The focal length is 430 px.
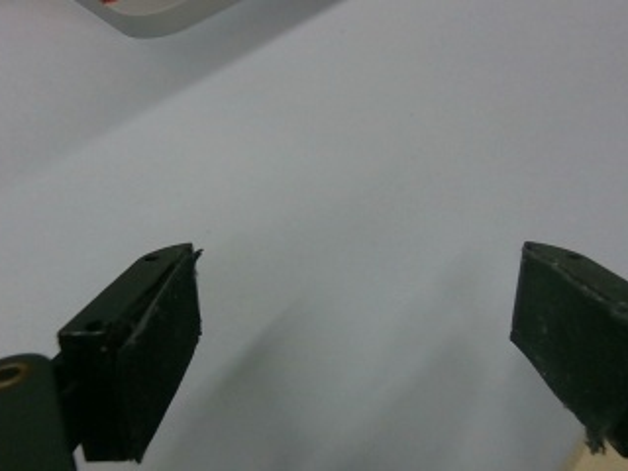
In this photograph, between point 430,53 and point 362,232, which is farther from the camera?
point 430,53

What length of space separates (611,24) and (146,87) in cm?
22.7

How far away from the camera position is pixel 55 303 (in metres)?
0.132

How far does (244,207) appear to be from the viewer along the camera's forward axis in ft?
0.495

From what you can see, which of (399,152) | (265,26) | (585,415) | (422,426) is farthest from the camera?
(265,26)

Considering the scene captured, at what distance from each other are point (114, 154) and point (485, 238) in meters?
0.143

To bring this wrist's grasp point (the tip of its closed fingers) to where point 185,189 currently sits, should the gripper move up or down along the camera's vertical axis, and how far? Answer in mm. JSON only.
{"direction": "up", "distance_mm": 25}

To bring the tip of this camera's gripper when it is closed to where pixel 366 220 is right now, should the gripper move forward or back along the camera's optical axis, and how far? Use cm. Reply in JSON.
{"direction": "forward", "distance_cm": 3.1}

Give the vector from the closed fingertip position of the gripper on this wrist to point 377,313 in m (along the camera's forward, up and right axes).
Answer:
(0.011, -0.015, 0.006)

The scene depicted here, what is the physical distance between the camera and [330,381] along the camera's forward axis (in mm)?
114

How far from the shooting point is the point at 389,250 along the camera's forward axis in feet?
0.449

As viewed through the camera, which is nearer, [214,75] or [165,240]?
[165,240]

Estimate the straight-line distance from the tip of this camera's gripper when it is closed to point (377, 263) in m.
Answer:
0.023

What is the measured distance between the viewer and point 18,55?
0.719 ft

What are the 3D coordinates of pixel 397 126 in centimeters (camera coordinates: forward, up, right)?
(17.1, 4.4, 3.4)

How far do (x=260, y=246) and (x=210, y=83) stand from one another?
95 millimetres

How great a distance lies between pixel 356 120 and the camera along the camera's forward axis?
0.572 ft

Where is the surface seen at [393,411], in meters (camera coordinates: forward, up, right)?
(0.109, -0.045, 0.020)

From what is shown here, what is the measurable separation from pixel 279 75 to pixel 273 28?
4.2 cm

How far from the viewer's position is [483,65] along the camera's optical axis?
0.191 meters

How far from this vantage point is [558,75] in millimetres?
185

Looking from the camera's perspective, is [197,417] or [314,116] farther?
[314,116]

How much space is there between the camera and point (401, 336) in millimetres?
120

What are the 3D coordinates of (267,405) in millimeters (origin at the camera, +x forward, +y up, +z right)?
(111, -44, -12)

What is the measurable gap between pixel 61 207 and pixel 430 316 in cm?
13.4

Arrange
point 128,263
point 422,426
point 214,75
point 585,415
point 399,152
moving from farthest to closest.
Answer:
point 214,75 → point 399,152 → point 128,263 → point 422,426 → point 585,415

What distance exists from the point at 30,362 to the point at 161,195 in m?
0.099
